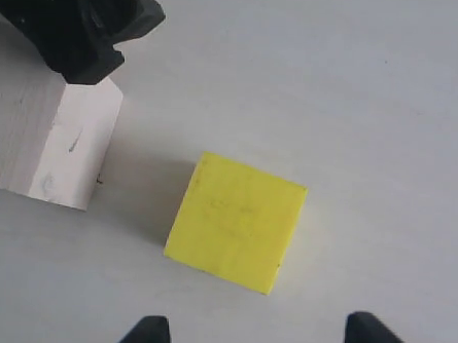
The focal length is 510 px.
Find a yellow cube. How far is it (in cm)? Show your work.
Location: (238, 215)
Endpoints: (183, 202), (289, 242)
Apparent span = √((289 − 183)² + (242 − 202)²) = 113 px
True span ≈ 5.9 cm
Distance = focal length × true span / apparent span = 510 × 5.9 / 113 = 26.6 cm
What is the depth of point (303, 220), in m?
0.321
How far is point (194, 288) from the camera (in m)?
0.321
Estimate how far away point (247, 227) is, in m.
0.263
